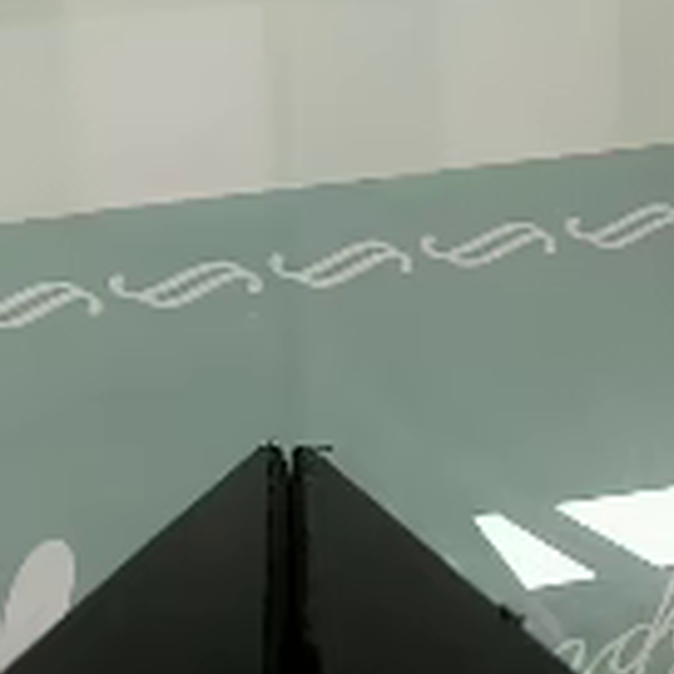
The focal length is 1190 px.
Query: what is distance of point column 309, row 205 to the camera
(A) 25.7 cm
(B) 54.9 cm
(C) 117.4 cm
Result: A
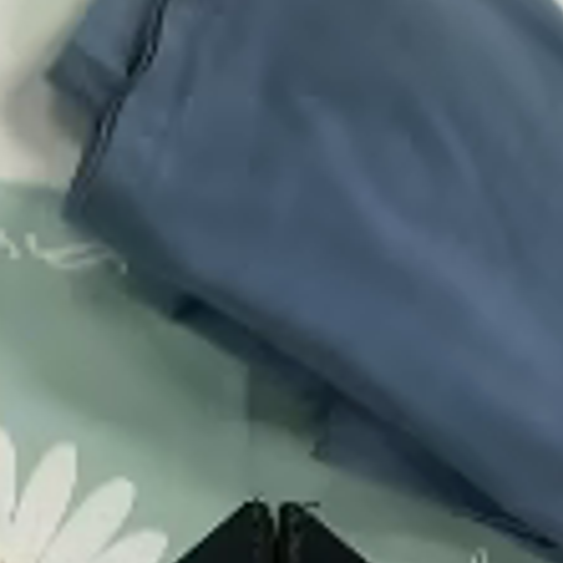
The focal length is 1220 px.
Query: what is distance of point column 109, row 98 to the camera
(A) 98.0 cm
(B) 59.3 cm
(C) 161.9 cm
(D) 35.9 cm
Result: D
